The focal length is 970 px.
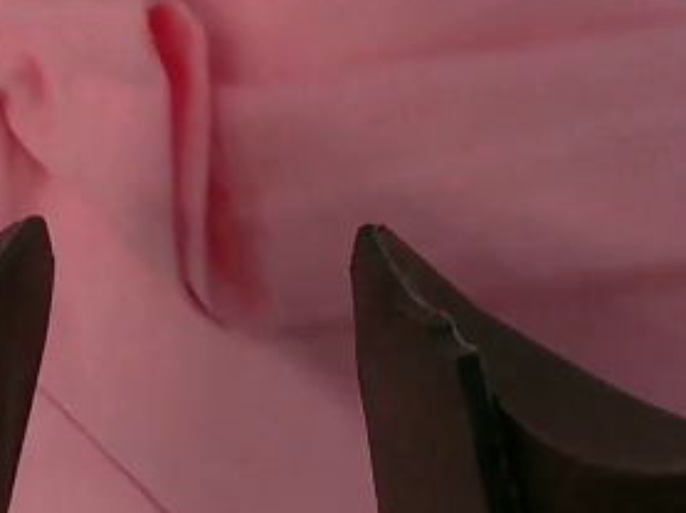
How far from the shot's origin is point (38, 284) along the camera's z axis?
13.5cm

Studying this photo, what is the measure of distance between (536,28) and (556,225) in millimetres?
34

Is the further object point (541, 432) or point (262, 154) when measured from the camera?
point (262, 154)

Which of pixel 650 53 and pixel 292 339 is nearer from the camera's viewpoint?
pixel 650 53

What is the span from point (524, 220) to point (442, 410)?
8.0cm

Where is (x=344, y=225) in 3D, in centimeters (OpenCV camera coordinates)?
(0.0, -0.6, 17.6)

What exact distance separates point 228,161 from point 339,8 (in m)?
0.036

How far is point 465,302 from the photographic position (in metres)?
0.113

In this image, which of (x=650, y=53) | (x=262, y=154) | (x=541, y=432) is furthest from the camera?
(x=262, y=154)

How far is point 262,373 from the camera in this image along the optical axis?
188 mm

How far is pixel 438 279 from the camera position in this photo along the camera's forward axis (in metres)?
0.121

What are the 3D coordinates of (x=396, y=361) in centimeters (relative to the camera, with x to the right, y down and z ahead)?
(0.6, 1.2, 11.3)

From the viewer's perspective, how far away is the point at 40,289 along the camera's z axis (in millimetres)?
138

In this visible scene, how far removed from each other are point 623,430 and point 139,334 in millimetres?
135

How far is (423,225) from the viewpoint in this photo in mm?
170

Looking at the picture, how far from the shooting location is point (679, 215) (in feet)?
0.509

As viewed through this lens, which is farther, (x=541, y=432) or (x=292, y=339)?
(x=292, y=339)

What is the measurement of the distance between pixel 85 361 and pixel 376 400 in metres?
0.092

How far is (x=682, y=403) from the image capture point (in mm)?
163

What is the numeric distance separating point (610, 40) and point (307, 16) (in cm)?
5.5

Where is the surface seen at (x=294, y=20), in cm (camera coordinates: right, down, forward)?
(-0.9, -4.5, 18.0)

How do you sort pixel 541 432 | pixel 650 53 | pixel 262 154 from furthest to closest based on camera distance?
1. pixel 262 154
2. pixel 650 53
3. pixel 541 432

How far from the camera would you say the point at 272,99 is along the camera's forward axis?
17.9 centimetres
